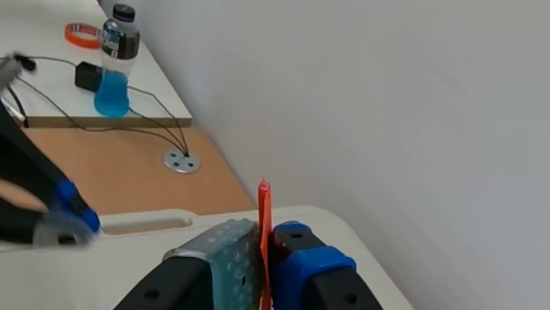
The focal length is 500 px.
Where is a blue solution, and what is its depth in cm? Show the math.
Pixel: (113, 93)
Endpoints: (111, 71), (111, 117)
Apparent span = 117 - 71 = 46 px
Real span ~ 9.3 cm
Depth = focal length * real span / apparent span = 500 * 9.3 / 46 = 101.1 cm
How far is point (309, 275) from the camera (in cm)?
10.1
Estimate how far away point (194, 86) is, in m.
1.156
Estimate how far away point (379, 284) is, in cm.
65.7
